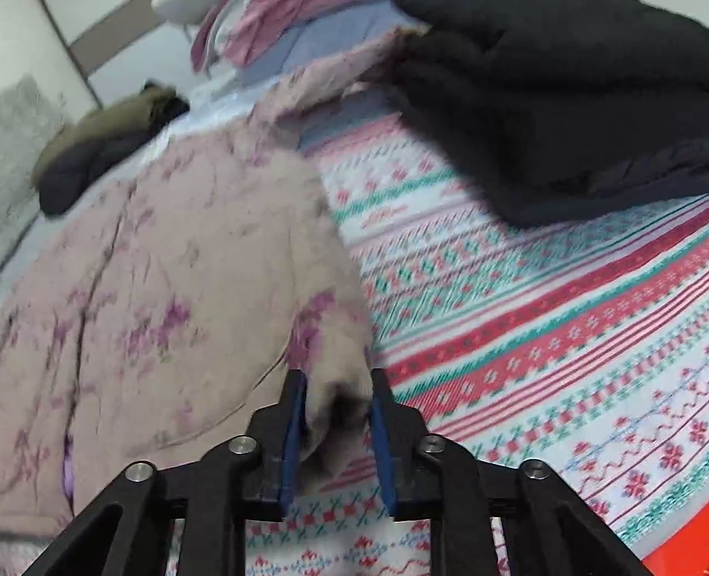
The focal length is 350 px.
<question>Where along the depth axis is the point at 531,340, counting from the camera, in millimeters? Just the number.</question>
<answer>179</answer>
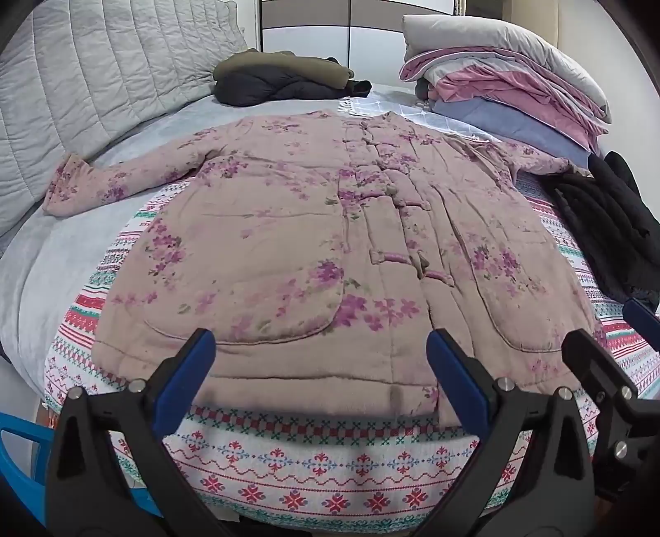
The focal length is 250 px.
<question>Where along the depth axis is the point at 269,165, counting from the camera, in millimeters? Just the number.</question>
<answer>330</answer>
